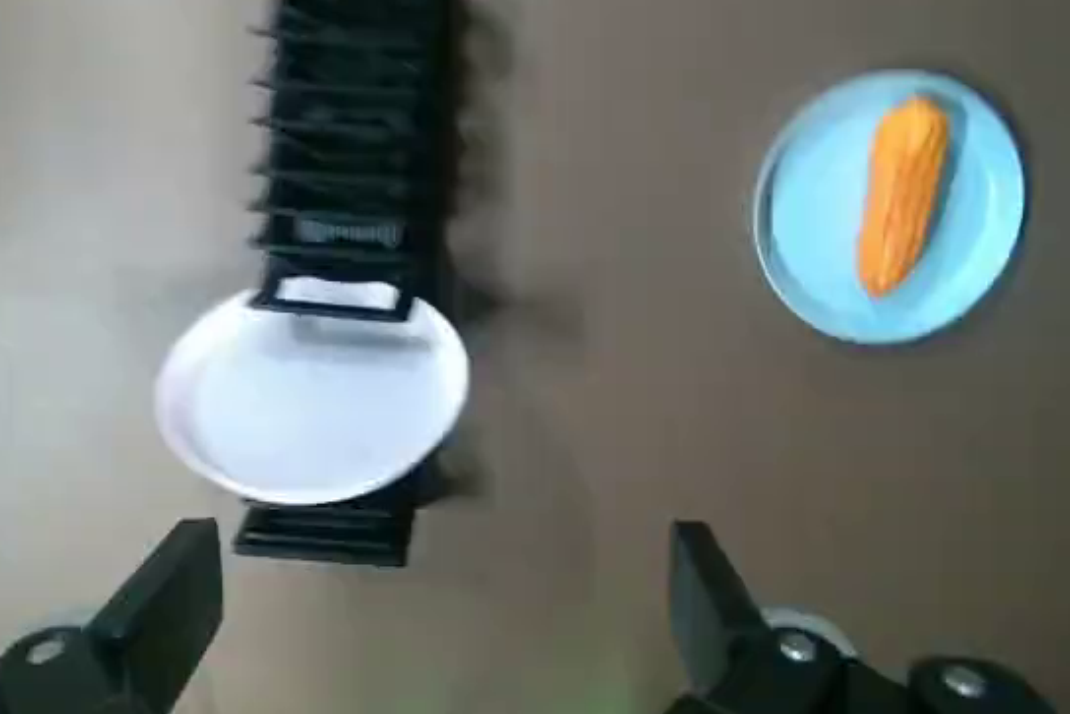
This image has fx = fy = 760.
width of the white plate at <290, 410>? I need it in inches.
7.1 in
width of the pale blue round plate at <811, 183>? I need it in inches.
7.3 in
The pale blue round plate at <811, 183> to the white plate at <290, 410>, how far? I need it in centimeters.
38.4 cm
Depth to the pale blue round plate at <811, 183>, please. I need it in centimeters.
53.3 cm
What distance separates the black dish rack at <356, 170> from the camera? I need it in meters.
0.505 m
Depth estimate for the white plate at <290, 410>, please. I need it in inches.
18.6 in
